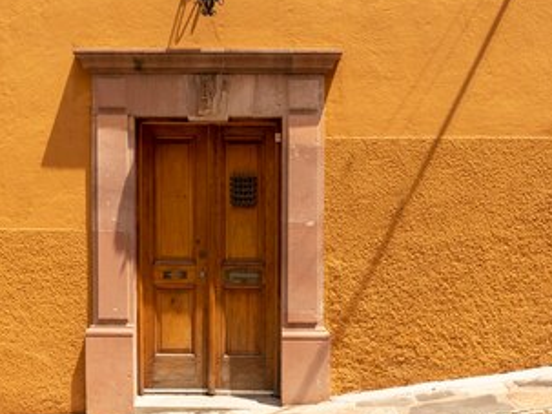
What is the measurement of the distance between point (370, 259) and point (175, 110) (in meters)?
1.78

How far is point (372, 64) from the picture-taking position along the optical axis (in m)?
5.96

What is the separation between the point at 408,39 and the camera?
235 inches

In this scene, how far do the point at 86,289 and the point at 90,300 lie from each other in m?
0.08

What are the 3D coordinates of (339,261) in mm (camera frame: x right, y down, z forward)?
(465, 399, 6001)

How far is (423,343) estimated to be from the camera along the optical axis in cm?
607

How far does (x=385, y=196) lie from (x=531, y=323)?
1458 millimetres

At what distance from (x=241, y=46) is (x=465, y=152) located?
180cm

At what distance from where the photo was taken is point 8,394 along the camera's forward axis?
5974 mm

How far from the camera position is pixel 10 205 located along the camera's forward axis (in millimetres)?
5924

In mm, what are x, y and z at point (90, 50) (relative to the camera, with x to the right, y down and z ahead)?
(-1314, -1107, 5811)

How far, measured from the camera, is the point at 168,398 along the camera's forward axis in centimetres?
613

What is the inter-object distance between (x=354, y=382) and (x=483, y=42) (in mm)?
2653

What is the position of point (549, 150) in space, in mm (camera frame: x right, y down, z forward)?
(2010, -415, 6053)

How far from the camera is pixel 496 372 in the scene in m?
6.13

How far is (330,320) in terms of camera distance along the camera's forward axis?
6012mm

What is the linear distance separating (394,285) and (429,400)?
85cm

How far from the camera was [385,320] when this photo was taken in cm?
604
